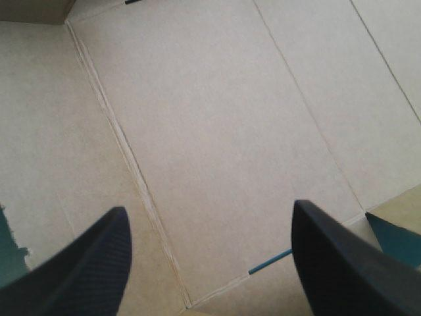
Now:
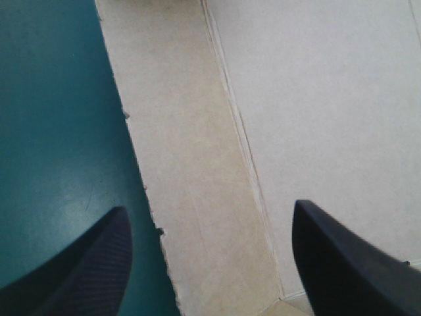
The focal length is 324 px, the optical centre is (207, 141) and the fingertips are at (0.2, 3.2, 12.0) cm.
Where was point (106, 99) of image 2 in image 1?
out of view
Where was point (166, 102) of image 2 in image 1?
[29, 120]
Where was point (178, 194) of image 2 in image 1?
[46, 211]
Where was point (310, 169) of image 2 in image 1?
[197, 169]
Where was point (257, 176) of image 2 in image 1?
[146, 185]
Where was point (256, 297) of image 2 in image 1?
[156, 309]
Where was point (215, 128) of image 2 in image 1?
[92, 143]
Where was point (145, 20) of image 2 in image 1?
[1, 47]
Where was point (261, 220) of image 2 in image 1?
[156, 228]
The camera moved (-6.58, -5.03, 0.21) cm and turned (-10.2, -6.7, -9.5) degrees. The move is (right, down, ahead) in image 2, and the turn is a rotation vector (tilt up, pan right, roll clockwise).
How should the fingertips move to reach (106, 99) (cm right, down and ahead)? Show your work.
Same point in image 1: out of view, so can't triangulate
Depth by eye ~ 29.5 cm
Right of the camera = (x - centre x) * depth / focal length = (106 - 207) * 29.5 / 324 = -9.2 cm
Down from the camera = (y - centre y) * depth / focal length = (99 - 141) * 29.5 / 324 = -3.8 cm
From the fingertips = (right, down, depth) - fingertips = (-9.2, -3.8, 29.5) - (0.2, 3.2, 12.0) = (-9.4, -7.0, 17.5) cm
Would the fingertips close on that exact spot? no
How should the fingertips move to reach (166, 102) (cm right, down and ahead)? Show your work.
Same point in image 1: (29, 120)
Lens distortion: small
With the camera's turn undone = (29, 120) rotated by (10.2, 6.7, 9.5) degrees = (81, 38)
Shift in x = 81 - 166 = -85 px
Pixels from centre = 81 - 207 = -126 px
Depth = (focal length * move right - pixels from centre * move ahead) / shift = (324 * (-6.58) - (-126) * 0.21) / (-85) = (-2131.92 - (-26.46)) / (-85) = -2105.46 / (-85) = 24.8 cm
Right of the camera = (x - centre x) * depth / focal length = (166 - 207) * 24.8 / 324 = -3.1 cm
Down from the camera = (y - centre y) * depth / focal length = (102 - 141) * 24.8 / 324 = -3.0 cm
From the fingertips = (right, down, depth) - fingertips = (-3.1, -3.0, 24.8) - (0.2, 3.2, 12.0) = (-3.3, -6.2, 12.8) cm
Would the fingertips close on that exact spot? no
